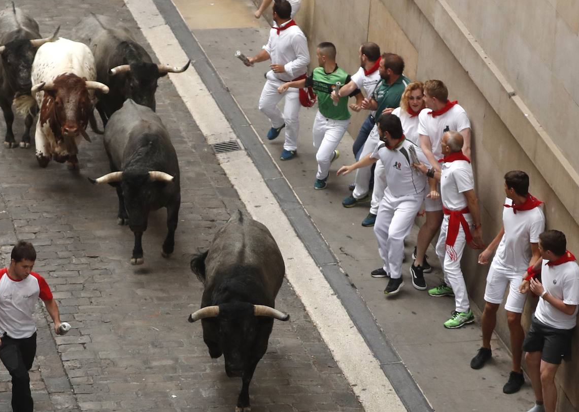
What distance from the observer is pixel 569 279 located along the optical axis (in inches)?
393

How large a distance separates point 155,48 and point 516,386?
9.85 meters

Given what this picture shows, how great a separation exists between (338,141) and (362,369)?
405 cm

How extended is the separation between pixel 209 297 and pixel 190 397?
100 cm

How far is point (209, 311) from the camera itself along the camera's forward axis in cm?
1014

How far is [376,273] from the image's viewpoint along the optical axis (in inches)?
516

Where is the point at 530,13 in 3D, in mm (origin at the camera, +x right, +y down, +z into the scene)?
(2388, -1904, 10982)

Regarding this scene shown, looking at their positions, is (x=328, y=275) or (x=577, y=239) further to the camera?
(x=328, y=275)

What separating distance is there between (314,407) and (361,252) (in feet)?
10.2

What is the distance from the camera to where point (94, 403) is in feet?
35.2

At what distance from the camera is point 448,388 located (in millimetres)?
11275

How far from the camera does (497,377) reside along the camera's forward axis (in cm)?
1147

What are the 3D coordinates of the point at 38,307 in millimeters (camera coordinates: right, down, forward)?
(-2760, 1115, 12169)

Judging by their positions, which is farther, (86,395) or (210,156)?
(210,156)

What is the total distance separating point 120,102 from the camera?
50.5ft

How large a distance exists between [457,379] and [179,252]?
156 inches

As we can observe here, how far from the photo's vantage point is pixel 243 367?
33.9 feet

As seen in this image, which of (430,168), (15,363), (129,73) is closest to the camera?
(15,363)

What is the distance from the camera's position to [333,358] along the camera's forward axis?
38.4 feet

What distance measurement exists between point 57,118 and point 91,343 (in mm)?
3788

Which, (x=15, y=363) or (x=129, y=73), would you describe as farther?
(x=129, y=73)

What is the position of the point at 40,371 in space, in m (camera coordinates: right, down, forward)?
(-2.49, 1.66, 11.12)

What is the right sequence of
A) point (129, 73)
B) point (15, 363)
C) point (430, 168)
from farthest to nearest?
point (129, 73) → point (430, 168) → point (15, 363)
